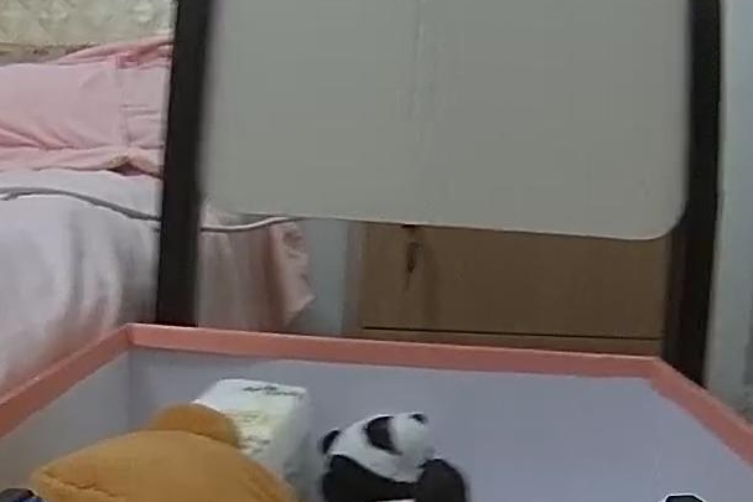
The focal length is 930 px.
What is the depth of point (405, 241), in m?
0.95
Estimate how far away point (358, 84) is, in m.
0.55
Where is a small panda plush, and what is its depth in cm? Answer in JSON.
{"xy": [372, 462], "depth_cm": 46.1}
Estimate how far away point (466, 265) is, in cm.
98.3
